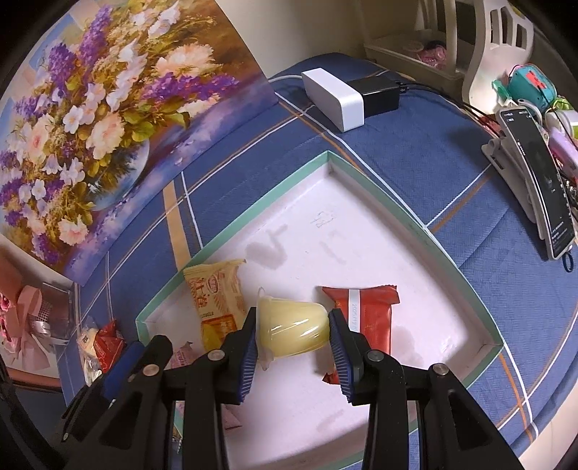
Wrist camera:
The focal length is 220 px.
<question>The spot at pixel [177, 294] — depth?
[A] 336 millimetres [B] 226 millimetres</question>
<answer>B</answer>
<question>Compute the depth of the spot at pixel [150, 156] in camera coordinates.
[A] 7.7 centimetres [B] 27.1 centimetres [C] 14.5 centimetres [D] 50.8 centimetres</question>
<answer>B</answer>
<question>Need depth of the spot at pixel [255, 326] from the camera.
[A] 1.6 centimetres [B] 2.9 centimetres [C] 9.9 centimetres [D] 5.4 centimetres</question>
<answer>C</answer>
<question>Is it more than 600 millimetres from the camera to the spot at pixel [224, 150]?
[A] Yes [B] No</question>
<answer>B</answer>
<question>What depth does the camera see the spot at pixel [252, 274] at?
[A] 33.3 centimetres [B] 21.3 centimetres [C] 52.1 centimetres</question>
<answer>B</answer>
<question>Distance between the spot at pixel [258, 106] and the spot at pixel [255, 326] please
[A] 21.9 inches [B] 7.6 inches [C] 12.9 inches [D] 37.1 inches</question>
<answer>C</answer>
